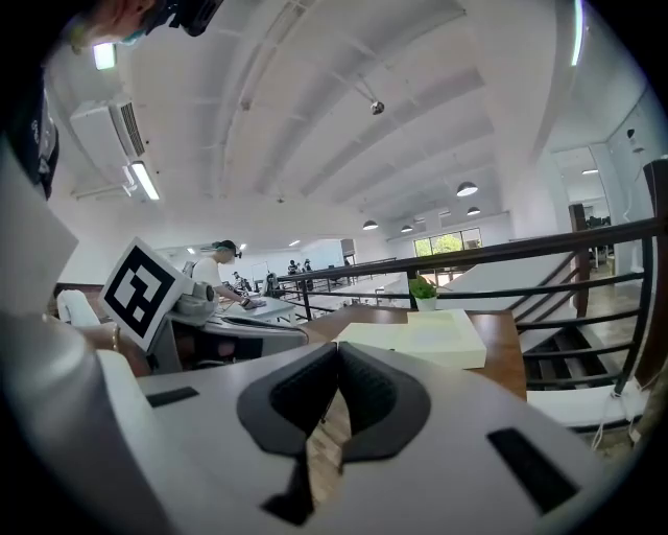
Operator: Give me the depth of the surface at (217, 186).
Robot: 3.071 m
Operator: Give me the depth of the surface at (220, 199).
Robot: 3.624 m
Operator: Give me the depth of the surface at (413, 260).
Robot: 0.880 m
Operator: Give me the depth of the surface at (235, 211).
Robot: 3.866 m
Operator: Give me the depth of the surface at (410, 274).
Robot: 0.921 m
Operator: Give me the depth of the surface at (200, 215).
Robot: 3.418 m
